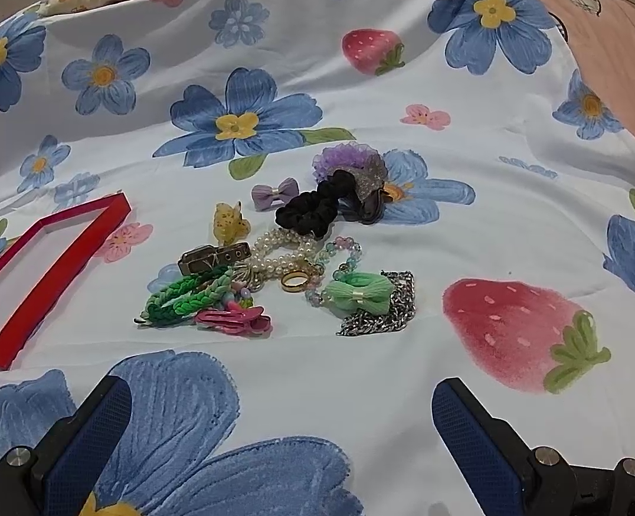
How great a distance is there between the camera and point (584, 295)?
0.727 ft

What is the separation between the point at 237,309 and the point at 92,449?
185 mm

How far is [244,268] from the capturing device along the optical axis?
304mm

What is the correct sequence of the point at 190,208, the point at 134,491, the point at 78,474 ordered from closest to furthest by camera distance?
the point at 78,474, the point at 134,491, the point at 190,208

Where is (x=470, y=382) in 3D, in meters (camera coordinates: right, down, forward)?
(0.087, 0.068, 0.184)

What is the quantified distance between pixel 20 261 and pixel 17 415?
1.185 ft

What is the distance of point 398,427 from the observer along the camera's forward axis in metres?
0.166

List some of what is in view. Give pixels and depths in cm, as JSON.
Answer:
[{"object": "white bedsheet", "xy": [331, 359], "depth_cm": 21.3}]

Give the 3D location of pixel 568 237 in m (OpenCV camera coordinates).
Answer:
(0.239, -0.022, 0.286)

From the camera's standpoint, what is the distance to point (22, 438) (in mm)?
164

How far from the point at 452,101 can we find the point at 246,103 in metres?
0.358

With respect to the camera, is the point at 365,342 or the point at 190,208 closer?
the point at 365,342

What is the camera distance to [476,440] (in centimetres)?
8.2

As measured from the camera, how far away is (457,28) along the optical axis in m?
0.534

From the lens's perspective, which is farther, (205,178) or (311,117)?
(311,117)

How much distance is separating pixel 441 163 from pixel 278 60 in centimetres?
37.8

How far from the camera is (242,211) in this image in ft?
1.262

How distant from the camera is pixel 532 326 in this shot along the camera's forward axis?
203 mm
